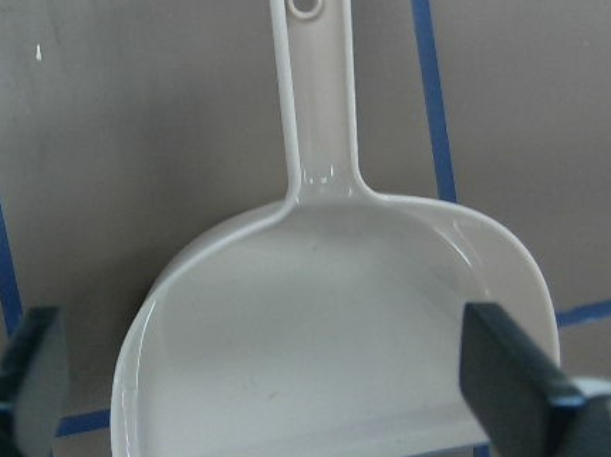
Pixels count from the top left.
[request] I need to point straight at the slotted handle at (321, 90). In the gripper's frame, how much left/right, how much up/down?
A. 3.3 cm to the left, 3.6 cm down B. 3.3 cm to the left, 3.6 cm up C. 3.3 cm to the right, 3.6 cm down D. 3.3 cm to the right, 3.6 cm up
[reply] D
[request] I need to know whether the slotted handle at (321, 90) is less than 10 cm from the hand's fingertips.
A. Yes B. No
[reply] B
